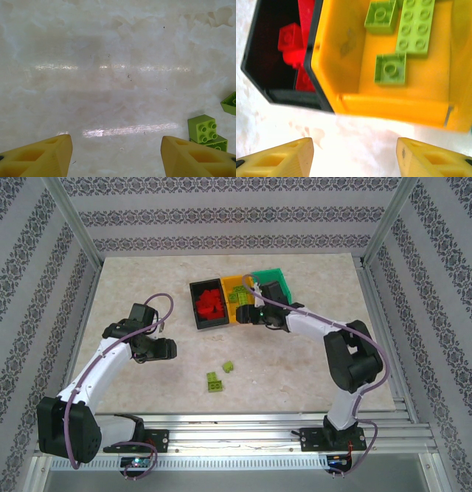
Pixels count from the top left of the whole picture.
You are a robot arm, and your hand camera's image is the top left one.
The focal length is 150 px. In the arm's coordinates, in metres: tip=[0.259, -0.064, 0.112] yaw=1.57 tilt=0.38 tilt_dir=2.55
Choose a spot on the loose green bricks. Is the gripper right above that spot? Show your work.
Loose green bricks: pixel (202, 128)
Where the gripper would land: (99, 104)
Gap right in the image ≈ 0.146 m
Gap up in the image ≈ -0.036 m
Image right, in the arm's axes = (cos(yaw), sin(yaw)) = (cos(1.57), sin(1.57)) = (0.001, 1.000)
Image up, in the arm's axes = (-sin(yaw), cos(yaw)) = (-1.000, 0.001)
Move = gap right · image right + gap up · image up = 0.146 · (0.001, 1.000) + (-0.036) · (-1.000, 0.001) = (0.036, 0.146) m
Goal = tip + move = (0.259, -0.064) + (0.036, 0.146) = (0.295, 0.082) m
Length of the move = √(0.036² + 0.146²) = 0.150 m
Lined up (within 0.02 m)? 0.150 ≥ 0.02, so no
